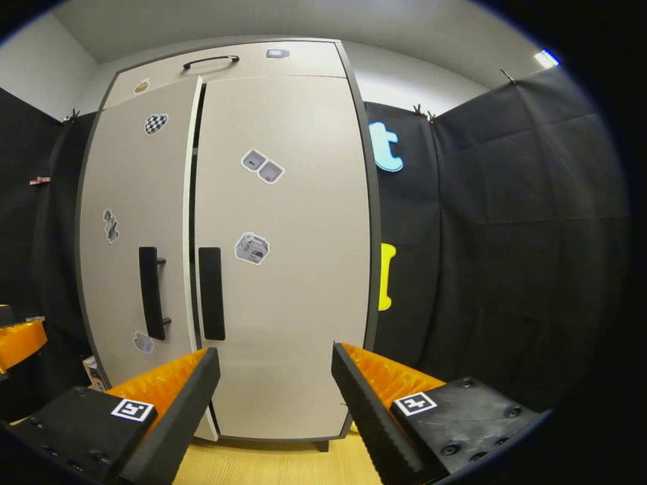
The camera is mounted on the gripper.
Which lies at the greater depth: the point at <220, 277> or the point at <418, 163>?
The point at <418, 163>.
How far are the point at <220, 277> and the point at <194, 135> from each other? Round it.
About 0.26 metres.
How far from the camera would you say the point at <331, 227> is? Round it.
About 0.34 metres.
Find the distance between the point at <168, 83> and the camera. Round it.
About 0.31 metres.
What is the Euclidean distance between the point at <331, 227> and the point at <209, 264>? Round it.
About 0.18 metres.
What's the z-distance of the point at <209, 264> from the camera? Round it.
About 0.30 metres.
